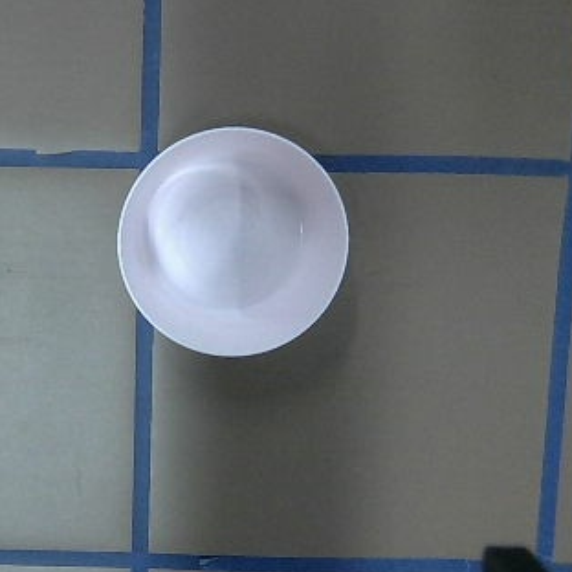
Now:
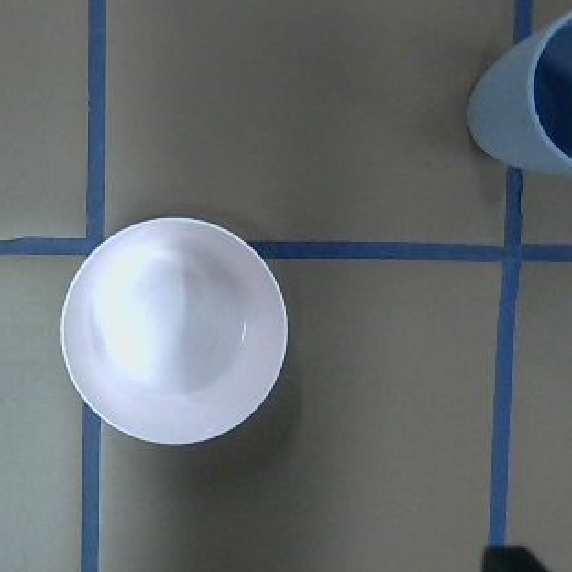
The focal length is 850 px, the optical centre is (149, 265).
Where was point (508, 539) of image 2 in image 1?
[563, 457]
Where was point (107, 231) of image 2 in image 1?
[162, 144]
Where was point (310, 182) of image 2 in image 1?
[372, 93]
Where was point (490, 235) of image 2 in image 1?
[557, 149]
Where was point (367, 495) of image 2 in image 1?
[422, 412]
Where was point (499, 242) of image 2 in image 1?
[566, 157]
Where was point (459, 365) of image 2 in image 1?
[519, 282]
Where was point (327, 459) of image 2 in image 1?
[382, 376]
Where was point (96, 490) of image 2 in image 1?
[149, 405]
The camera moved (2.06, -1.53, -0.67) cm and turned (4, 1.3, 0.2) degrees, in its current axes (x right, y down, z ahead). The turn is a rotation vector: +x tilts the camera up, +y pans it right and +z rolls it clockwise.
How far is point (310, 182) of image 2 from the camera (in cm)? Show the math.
In image 1: (372, 93)
Lens distortion: small
Without the rotation = (372, 93) rotated by (-4, -1.3, -0.2) degrees = (349, 154)
Disparity in x = 349 - 310 = 39 px
Pixels from centre = 349 - 149 = 200 px
Depth = (focal length × move right - pixels from centre × move ahead) / disparity = (850 × 2.06 - 200 × (-0.67)) / 39 = (1751 - (-134)) / 39 = 1885 / 39 = 48.3 cm
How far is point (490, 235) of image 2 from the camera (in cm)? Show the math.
In image 1: (557, 149)
Lens distortion: small
Without the rotation = (557, 149) rotated by (-4, -1.3, -0.2) degrees = (530, 209)
Disparity in x = 530 - 490 = 40 px
Pixels from centre = 530 - 149 = 381 px
Depth = (focal length × move right - pixels from centre × move ahead) / disparity = (850 × 2.06 - 381 × (-0.67)) / 40 = (1751 - (-255.27)) / 40 = 2006.27 / 40 = 50.2 cm
